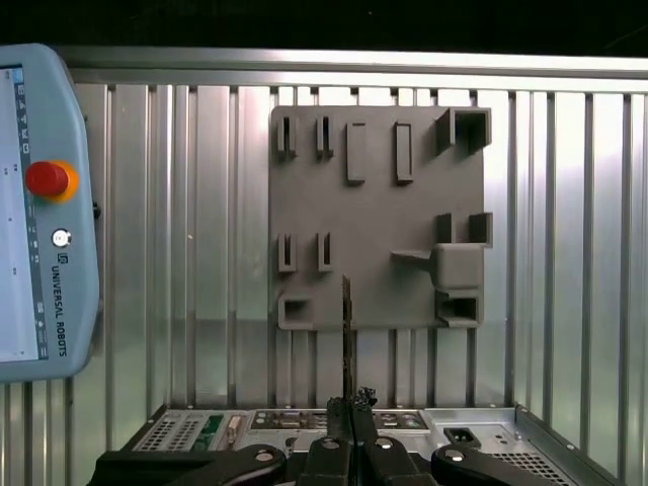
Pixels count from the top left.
(1) I want to know how far the fixture plate at (386, 224) is from the point at (643, 302).
A) 27.8 cm B) 13.7 cm
Solution: A
(2) I want to know how far the point at (280, 416) is from the point at (516, 394).
A) 10.9 cm B) 5.0 cm C) 23.7 cm D) 2.3 cm
Solution: C
(3) I want to know how far the point at (528, 281) is from the point at (89, 85).
A) 23.1 cm B) 5.5 cm C) 47.4 cm D) 11.3 cm
Solution: C
(4) I want to know how far the point at (112, 424) is from the point at (558, 60).
A) 57.3 cm B) 88.7 cm
Solution: A
